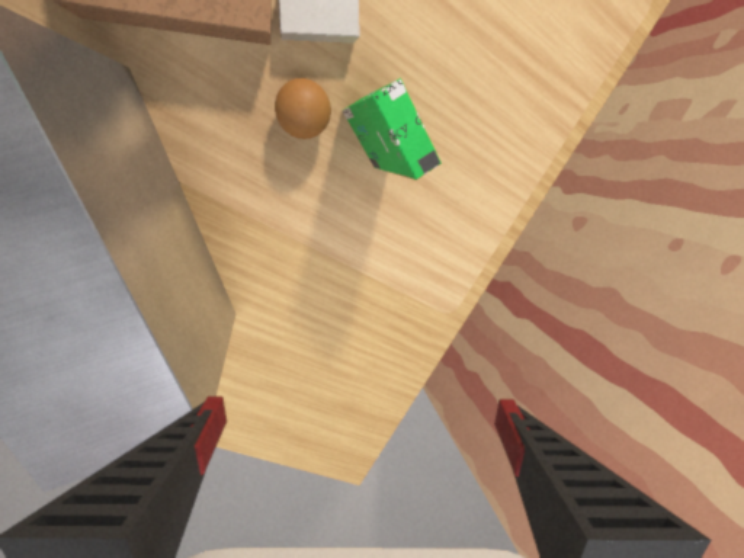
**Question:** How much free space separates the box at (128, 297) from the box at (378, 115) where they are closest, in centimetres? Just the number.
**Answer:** 14.3

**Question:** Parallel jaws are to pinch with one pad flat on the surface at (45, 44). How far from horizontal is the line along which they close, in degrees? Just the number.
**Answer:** 0

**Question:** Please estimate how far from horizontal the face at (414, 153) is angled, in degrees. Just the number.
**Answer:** 1

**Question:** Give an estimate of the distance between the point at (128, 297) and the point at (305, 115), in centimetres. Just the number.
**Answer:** 17.5

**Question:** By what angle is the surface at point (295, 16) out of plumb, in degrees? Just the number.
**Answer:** 90

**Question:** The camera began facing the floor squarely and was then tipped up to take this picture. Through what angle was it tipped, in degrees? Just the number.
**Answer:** 23

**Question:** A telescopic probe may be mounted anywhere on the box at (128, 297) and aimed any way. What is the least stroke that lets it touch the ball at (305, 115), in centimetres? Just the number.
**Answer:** 9.0

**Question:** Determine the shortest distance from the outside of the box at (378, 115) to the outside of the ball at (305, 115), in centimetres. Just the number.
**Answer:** 1.2

